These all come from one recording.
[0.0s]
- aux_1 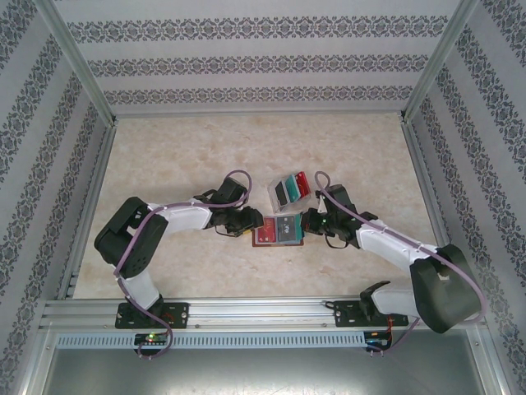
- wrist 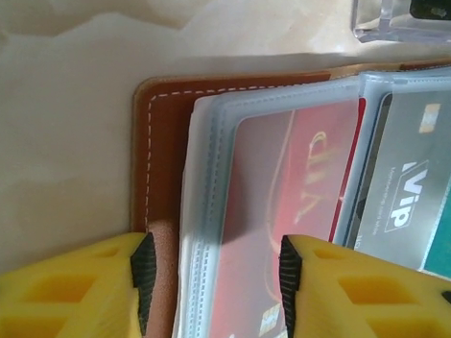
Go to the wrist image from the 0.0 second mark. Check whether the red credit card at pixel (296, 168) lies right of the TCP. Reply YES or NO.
YES

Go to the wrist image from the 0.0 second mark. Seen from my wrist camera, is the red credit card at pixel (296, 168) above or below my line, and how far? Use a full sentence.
In the eye-in-hand camera, the up/down gap between the gripper's aim and the red credit card at pixel (296, 168) is 12 mm up.

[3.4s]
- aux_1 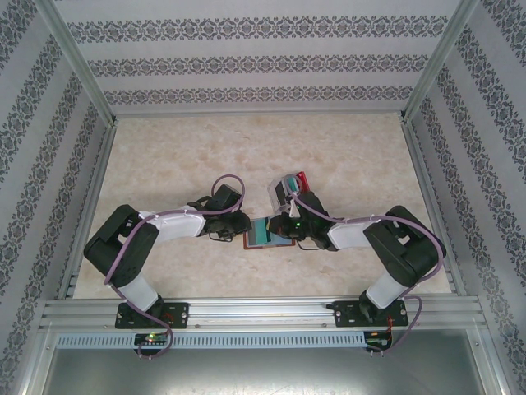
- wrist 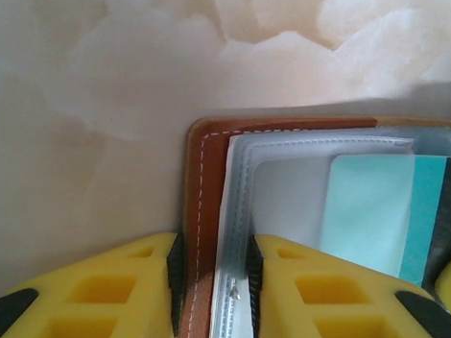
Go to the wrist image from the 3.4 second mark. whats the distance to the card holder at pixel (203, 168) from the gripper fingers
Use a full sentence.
Measured at the fingertips, my distance to the card holder at pixel (203, 168) is 23 mm.

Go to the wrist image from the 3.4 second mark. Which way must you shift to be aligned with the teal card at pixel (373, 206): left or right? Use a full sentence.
Relative to the end effector, the teal card at pixel (373, 206) falls on the right.

